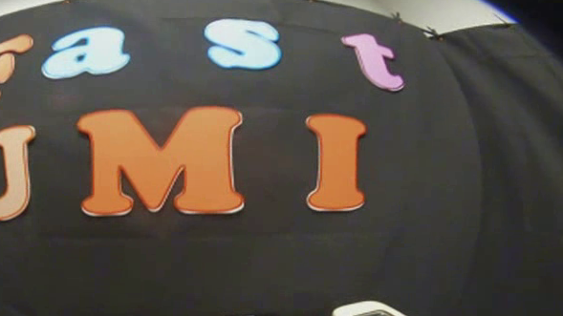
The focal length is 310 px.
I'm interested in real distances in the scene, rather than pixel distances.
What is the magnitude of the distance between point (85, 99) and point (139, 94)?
12.2cm

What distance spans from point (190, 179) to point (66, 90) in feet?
1.23

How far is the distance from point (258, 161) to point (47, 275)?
578mm

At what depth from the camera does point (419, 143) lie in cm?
83.8

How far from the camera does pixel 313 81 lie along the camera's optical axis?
29.41 inches

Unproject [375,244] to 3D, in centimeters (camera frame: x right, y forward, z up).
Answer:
(25.5, 77.0, -23.6)

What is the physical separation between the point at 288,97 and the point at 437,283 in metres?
0.77

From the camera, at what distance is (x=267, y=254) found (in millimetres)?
676

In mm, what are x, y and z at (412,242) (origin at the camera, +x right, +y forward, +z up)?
(387, 813, -238)

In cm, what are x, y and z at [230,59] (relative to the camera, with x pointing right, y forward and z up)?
(-9.7, 69.4, 26.5)

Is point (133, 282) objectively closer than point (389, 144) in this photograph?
Yes

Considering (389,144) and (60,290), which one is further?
(389,144)

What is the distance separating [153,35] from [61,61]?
0.23 metres

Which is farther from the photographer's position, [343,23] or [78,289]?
[343,23]

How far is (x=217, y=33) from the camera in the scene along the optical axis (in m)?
0.69

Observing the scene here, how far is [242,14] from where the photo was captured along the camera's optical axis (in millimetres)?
717

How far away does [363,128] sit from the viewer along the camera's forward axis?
774 mm

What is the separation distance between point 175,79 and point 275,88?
0.22 meters

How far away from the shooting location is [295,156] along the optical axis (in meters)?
0.71

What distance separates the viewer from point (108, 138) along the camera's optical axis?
591 millimetres

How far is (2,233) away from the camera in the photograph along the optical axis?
490 mm
